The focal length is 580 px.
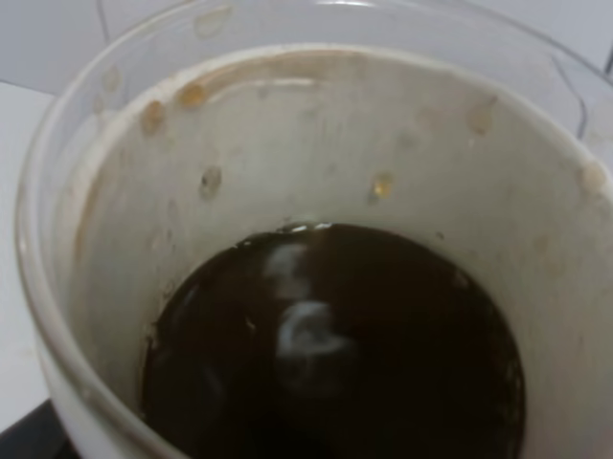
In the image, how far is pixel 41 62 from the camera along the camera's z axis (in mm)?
573

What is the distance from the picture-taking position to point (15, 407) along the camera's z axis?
32.1cm

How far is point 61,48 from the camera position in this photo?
1.816ft

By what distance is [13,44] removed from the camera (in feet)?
1.87

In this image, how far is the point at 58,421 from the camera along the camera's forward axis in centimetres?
8.9

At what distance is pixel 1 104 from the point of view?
56.5cm
